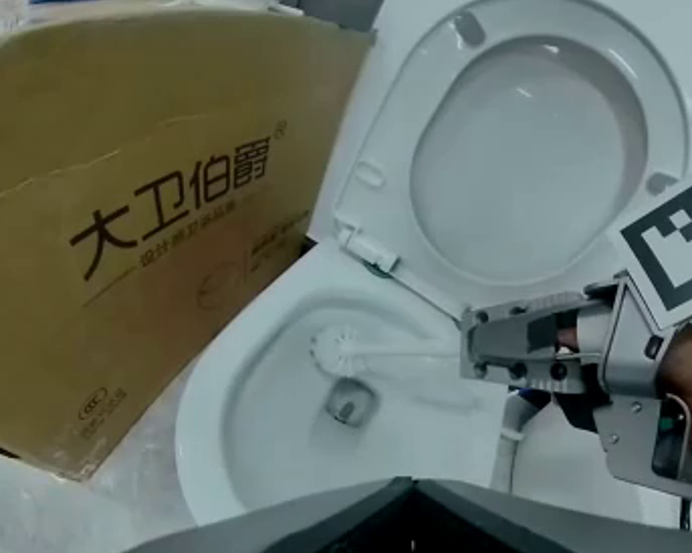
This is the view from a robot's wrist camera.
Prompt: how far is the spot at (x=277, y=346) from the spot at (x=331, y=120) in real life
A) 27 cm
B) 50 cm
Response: B) 50 cm

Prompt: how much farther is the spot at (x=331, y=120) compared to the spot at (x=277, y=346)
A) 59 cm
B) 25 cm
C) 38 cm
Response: B) 25 cm

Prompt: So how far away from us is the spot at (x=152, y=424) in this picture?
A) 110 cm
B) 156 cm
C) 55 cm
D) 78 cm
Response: C) 55 cm

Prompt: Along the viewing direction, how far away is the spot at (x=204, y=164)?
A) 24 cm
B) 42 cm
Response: B) 42 cm

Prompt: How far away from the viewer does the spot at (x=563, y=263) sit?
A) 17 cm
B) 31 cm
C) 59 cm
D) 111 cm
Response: B) 31 cm

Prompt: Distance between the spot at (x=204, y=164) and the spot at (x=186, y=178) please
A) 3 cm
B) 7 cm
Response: A) 3 cm

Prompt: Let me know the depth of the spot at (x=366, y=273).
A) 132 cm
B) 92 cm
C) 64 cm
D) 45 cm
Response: D) 45 cm

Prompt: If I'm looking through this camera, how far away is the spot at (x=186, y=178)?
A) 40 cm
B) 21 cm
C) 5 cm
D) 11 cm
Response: A) 40 cm

